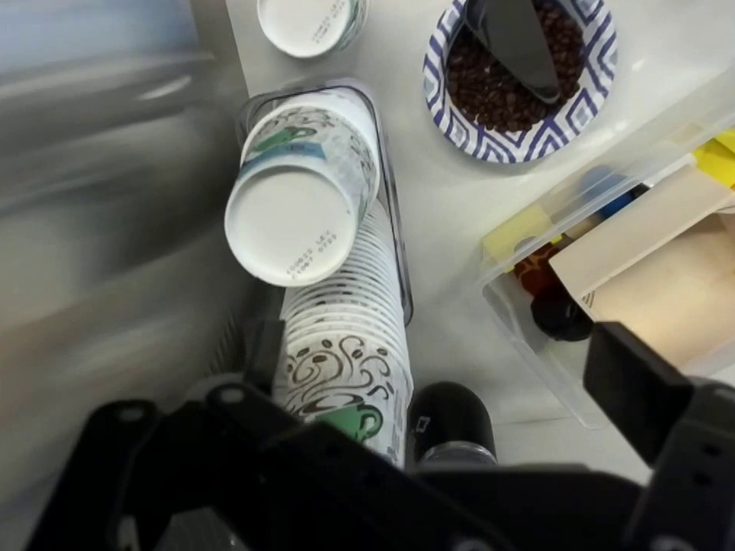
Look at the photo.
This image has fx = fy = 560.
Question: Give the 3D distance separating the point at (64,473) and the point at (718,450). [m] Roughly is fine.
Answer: 0.11

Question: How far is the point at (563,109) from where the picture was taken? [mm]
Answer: 487

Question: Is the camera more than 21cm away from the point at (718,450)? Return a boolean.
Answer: False

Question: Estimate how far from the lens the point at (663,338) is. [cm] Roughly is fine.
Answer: 53

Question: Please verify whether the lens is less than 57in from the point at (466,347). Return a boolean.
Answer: True

